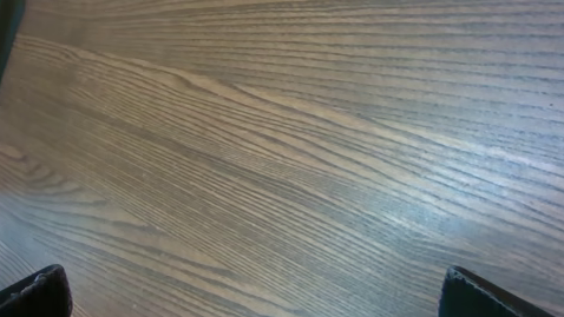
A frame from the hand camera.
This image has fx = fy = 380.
**Question:** Of the spot at pixel (456, 80) and the spot at pixel (203, 93), which is a longer way from the camera? Answer in a sentence.
**Answer:** Between the spot at pixel (456, 80) and the spot at pixel (203, 93), the object deeper in the scene is the spot at pixel (203, 93).

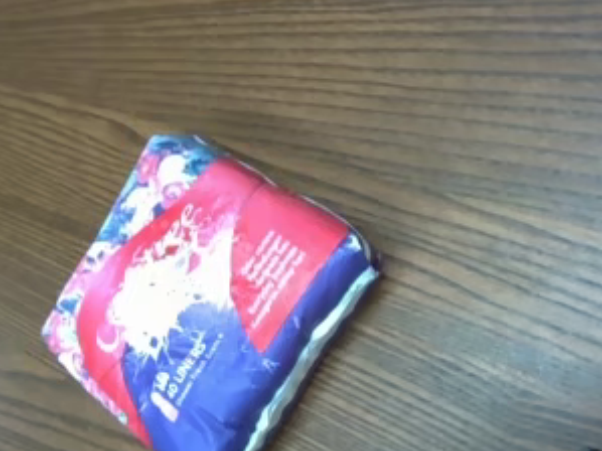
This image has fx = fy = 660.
**Question:** Of the spot at pixel (33, 280) and the spot at pixel (588, 439), which is a longer way from the camera? Answer in a sentence.
**Answer:** Between the spot at pixel (33, 280) and the spot at pixel (588, 439), the object deeper in the scene is the spot at pixel (33, 280).

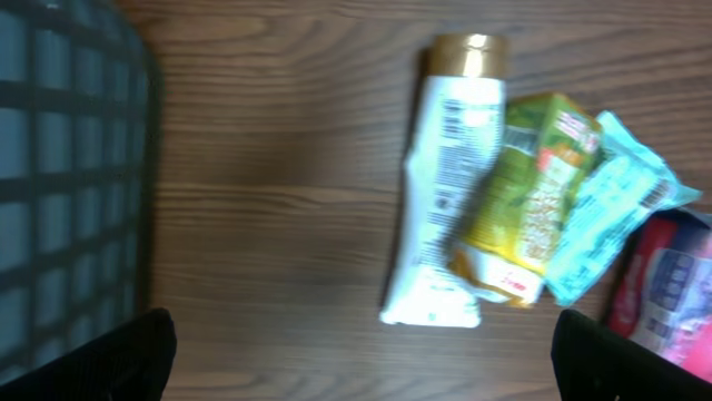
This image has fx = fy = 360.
**Question:** Of the spot at pixel (261, 156) and the spot at pixel (481, 192), which is a longer way from the camera? Answer in a sentence.
**Answer:** Between the spot at pixel (261, 156) and the spot at pixel (481, 192), the object deeper in the scene is the spot at pixel (261, 156).

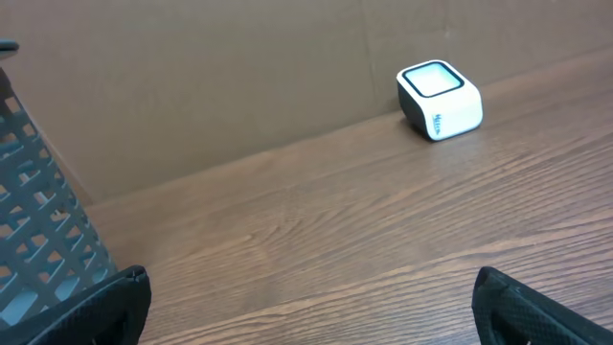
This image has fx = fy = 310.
**Question:** Of the spot at pixel (34, 280) and the spot at pixel (392, 189), which is a longer way from the camera? Answer in a sentence.
**Answer:** Between the spot at pixel (34, 280) and the spot at pixel (392, 189), the object deeper in the scene is the spot at pixel (392, 189).

